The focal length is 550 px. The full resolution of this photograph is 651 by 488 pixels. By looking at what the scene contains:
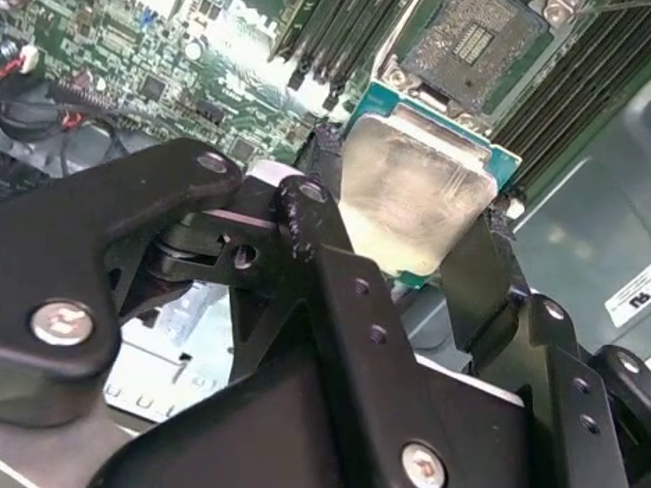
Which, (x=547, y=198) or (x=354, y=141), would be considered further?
(x=547, y=198)

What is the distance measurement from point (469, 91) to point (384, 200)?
0.17 metres

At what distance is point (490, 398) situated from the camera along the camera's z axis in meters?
0.09

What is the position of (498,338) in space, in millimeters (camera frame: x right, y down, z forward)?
(38, 21, 119)

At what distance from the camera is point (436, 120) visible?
136mm

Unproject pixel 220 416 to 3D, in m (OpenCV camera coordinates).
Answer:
(-0.012, 0.020, 0.065)

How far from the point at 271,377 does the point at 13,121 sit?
29.5cm

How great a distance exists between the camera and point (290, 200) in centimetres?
10.8

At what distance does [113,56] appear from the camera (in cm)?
29.7

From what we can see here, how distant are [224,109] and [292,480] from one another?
0.896ft

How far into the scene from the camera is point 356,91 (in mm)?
296

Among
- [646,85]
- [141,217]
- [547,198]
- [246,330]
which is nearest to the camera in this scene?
[141,217]

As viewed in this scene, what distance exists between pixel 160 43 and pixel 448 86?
15.2 cm

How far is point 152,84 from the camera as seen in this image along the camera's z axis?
0.30 m

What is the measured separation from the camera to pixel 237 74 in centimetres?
29.7

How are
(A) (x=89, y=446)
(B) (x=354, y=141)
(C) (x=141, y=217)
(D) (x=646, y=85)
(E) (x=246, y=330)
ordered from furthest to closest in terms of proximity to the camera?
(D) (x=646, y=85)
(B) (x=354, y=141)
(E) (x=246, y=330)
(C) (x=141, y=217)
(A) (x=89, y=446)

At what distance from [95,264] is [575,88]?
0.28m

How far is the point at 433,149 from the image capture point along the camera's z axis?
0.14 m

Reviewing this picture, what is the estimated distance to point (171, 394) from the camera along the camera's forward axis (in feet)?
1.09

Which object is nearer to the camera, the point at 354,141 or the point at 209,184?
the point at 209,184

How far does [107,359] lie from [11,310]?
11mm

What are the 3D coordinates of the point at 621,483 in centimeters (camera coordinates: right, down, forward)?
(4.1, 3.3, 7.4)

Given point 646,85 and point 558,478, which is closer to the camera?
point 558,478
